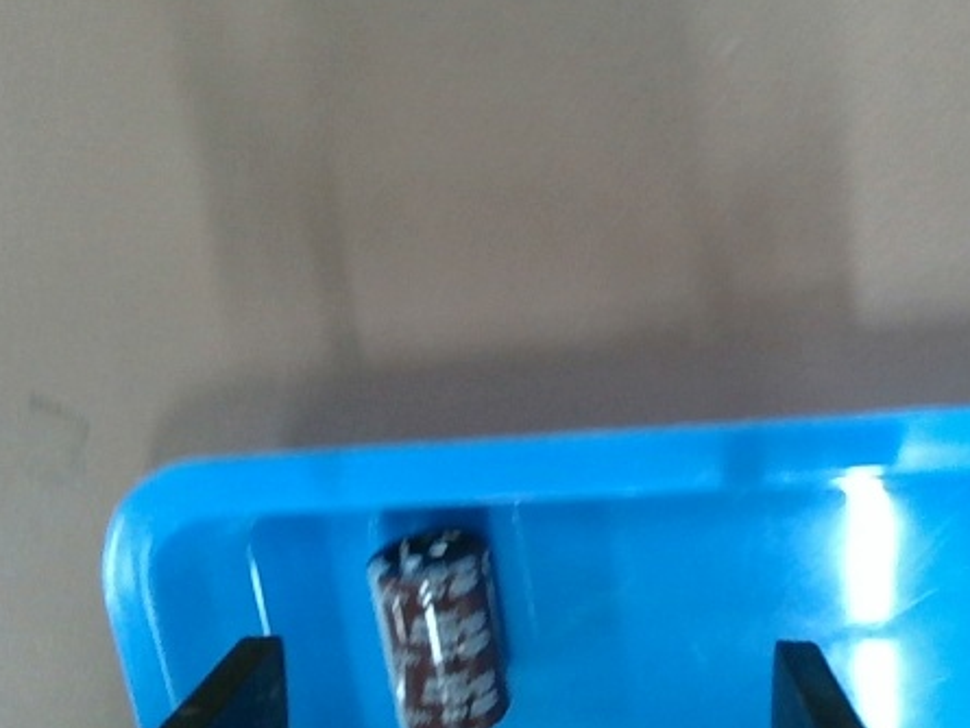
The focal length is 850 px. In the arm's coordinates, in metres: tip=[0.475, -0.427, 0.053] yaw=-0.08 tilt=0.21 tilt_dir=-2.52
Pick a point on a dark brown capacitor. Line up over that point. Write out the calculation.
Dark brown capacitor: pixel (441, 633)
Spot straight below the gripper: (578, 559)
Error right in the image ≈ -0.029 m
Error up in the image ≈ -0.009 m
Image right, in the arm's axes = (cos(yaw), sin(yaw)) = (cos(-0.08), sin(-0.08)) = (0.997, -0.080)
Image up, in the arm's axes = (-sin(yaw), cos(yaw)) = (0.080, 0.997)
Move = error right × image right + error up × image up = -0.029 × (0.997, -0.080) + (-0.009) × (0.080, 0.997) = (-0.030, -0.007) m
Goal = tip + move = (0.475, -0.427) + (-0.030, -0.007) = (0.445, -0.434) m
Length of the move = √((-0.030)² + (-0.007)²) = 0.031 m
Lined up already (within 0.02 m)? 0.031 ≥ 0.02, so no
